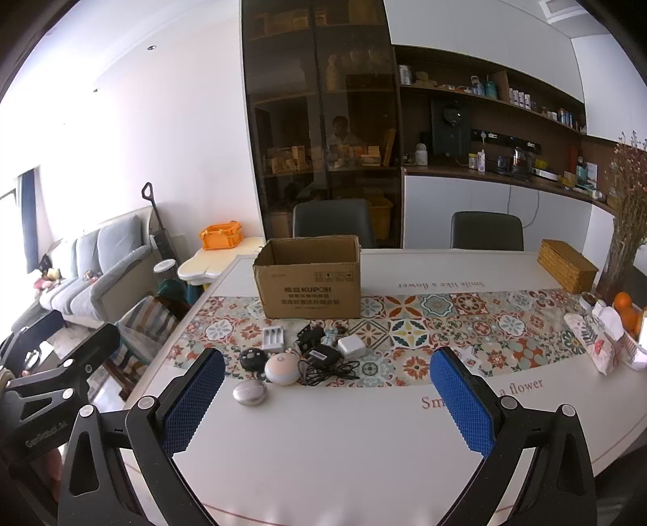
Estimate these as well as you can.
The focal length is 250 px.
Q1. Say the depth of the spot at (353, 326). Answer in a sentence.
A1. The spot at (353, 326) is at a depth of 55.5 centimeters.

Q2. Checking: how far is the spot at (244, 461) from the spot at (385, 238)? Answer in a sentence.
A2. The distance of the spot at (244, 461) from the spot at (385, 238) is about 143.4 centimeters.

Q3. Can you tell if the spot at (244, 461) is more than 50 centimeters away from the camera?
A3. No.

Q4. From where the camera is, is the spot at (385, 238) the more distant one compared to the spot at (185, 425)?
A4. Yes.

Q5. Q: distance between the spot at (176, 118) and the spot at (185, 425)? Answer in a sentence.
A5. The straight-line distance between the spot at (176, 118) and the spot at (185, 425) is 226.4 centimeters.

